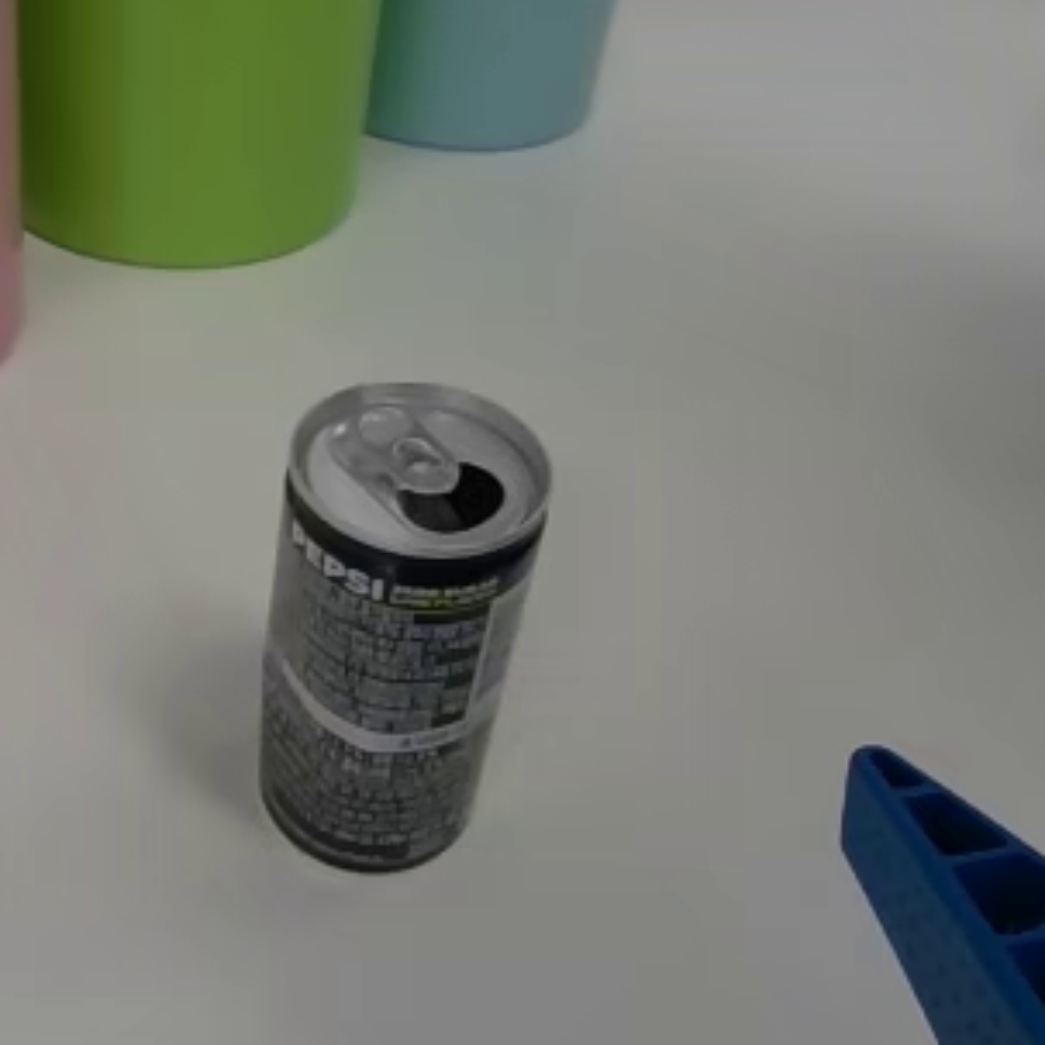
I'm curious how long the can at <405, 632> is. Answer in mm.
110 mm
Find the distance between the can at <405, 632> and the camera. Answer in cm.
26.0 cm
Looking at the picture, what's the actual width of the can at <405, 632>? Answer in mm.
51 mm
